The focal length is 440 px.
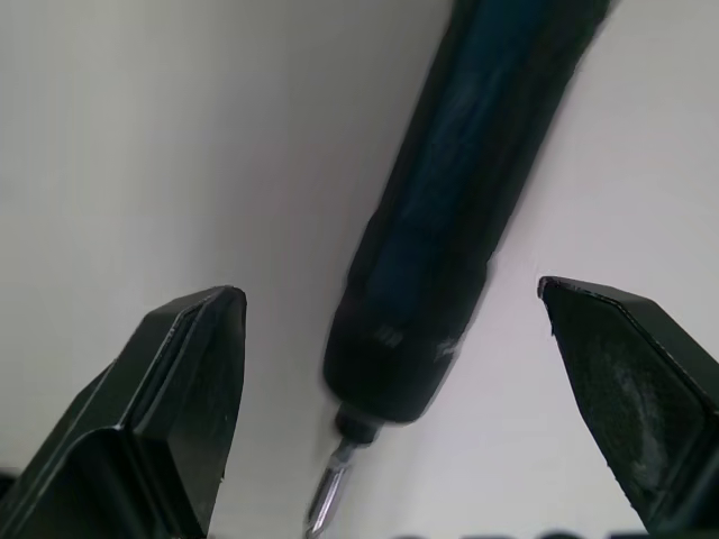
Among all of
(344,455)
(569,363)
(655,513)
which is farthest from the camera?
(344,455)

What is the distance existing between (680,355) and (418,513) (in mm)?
139

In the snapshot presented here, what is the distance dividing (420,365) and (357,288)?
28 mm

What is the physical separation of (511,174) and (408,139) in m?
0.03

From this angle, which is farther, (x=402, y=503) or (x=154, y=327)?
(x=402, y=503)

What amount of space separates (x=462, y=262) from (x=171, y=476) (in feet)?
0.28

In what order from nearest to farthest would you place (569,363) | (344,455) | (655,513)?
(655,513) < (569,363) < (344,455)

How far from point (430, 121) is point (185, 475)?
9.5 cm

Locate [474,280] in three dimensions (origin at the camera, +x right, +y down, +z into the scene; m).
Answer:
(0.033, 0.004, 0.126)

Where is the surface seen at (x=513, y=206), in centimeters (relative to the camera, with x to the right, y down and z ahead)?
(4.3, -1.7, 12.4)

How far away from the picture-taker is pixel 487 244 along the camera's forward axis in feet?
0.41

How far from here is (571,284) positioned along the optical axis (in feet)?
0.29

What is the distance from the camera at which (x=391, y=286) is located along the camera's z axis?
0.12 meters

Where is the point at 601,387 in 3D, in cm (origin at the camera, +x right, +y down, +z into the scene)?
(4.4, 2.3, 8.0)

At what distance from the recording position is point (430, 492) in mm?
167

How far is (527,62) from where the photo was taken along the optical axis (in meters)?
0.11

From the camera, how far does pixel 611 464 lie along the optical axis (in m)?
0.08

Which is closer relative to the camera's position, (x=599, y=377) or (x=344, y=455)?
(x=599, y=377)

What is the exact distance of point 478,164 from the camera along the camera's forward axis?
0.11m

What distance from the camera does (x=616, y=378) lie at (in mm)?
75

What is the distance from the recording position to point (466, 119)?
11.1 centimetres

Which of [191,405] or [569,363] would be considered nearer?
[191,405]
